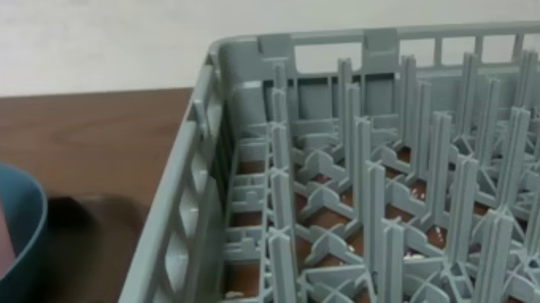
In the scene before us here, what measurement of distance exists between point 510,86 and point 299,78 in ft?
0.622

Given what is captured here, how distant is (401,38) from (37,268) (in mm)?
323

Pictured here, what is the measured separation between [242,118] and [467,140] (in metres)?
0.199

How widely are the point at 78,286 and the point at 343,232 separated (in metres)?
0.174

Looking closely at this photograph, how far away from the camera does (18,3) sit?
1.918 feet

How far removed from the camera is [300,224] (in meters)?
0.372

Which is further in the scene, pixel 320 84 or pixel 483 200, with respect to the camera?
pixel 320 84

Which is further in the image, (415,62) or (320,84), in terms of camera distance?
(320,84)

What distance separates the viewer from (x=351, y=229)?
13.83 inches

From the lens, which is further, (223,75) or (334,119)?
(334,119)

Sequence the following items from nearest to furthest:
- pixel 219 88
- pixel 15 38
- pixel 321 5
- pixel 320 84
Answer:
pixel 219 88
pixel 320 84
pixel 321 5
pixel 15 38

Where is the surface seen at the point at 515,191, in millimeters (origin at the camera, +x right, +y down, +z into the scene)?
(177, 29, 349)

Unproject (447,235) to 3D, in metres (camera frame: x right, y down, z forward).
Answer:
(0.111, 0.053, 0.310)

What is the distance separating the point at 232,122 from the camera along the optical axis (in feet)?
1.515

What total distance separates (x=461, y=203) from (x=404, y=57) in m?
0.181

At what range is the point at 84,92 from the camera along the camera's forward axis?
24.85 inches

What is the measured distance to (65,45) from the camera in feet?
1.983

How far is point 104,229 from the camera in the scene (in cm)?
40.2

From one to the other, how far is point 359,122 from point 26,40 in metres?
0.422

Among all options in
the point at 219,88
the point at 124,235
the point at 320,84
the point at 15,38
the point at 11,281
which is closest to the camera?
the point at 11,281

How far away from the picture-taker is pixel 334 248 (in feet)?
1.092

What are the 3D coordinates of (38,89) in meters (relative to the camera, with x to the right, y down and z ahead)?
(-0.257, -0.070, 0.633)

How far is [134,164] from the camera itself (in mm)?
483
